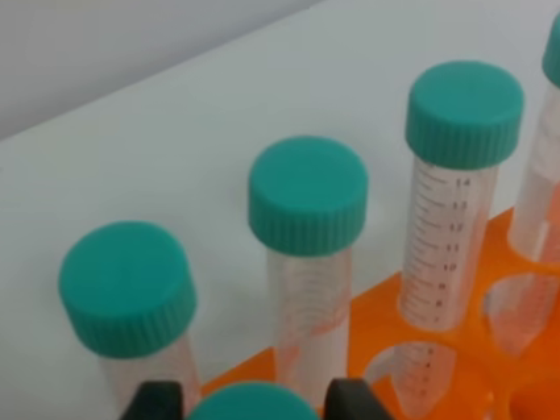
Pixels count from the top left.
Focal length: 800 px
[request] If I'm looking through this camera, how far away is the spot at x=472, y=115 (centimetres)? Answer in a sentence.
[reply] The spot at x=472, y=115 is at a depth of 15.4 centimetres.
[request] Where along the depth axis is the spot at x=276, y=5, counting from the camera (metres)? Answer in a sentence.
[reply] The camera sees the spot at x=276, y=5 at a depth of 0.418 metres.
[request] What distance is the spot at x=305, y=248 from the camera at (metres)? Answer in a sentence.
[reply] Measured from the camera, the spot at x=305, y=248 is 0.144 metres away.
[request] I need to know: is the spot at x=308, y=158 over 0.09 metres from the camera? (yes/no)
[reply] Yes
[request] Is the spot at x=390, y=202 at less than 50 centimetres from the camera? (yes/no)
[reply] Yes
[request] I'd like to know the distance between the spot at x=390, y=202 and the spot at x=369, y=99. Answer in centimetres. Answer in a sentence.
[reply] The direct distance between the spot at x=390, y=202 and the spot at x=369, y=99 works out to 6.7 centimetres.
